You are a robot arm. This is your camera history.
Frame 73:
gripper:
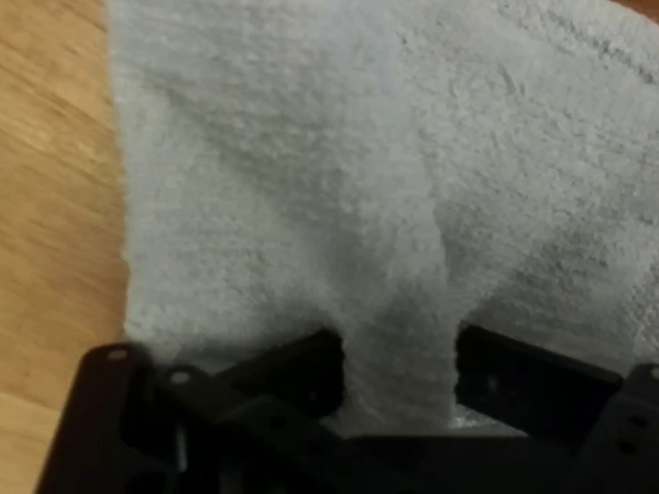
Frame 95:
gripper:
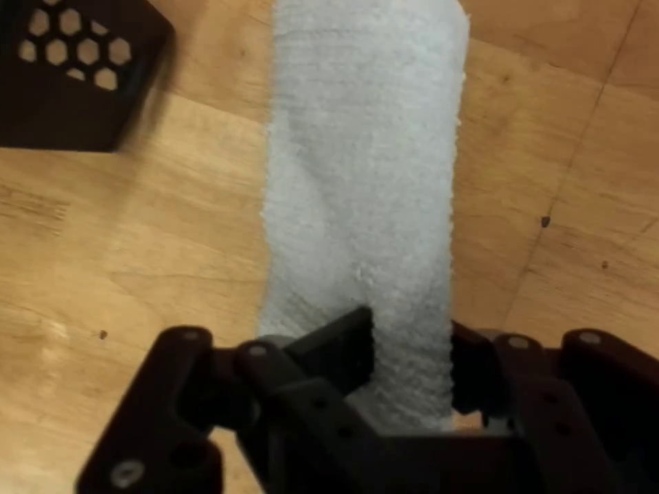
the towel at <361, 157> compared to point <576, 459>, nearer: point <576, 459>
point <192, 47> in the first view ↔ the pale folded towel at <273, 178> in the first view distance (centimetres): 3.7
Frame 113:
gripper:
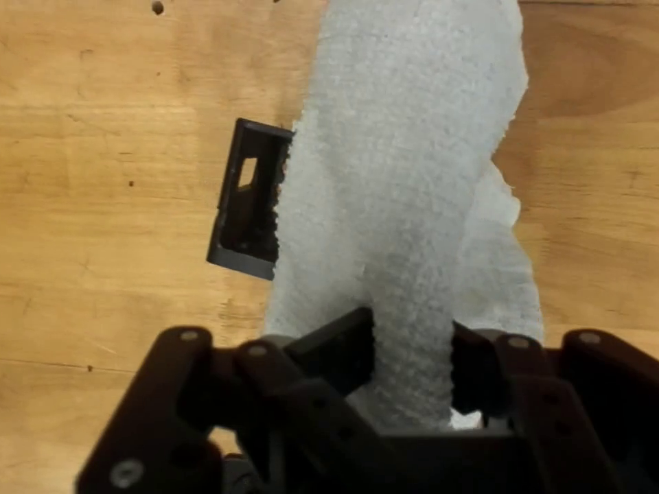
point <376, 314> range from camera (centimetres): 14.3
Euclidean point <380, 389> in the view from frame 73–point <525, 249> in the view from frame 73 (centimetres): 5.5
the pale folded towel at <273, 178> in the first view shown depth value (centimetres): 12.8
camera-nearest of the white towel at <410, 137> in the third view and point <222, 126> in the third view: white towel at <410, 137> in the third view
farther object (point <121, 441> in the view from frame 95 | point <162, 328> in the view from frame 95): point <162, 328> in the view from frame 95
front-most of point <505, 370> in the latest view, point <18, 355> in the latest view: point <505, 370> in the latest view
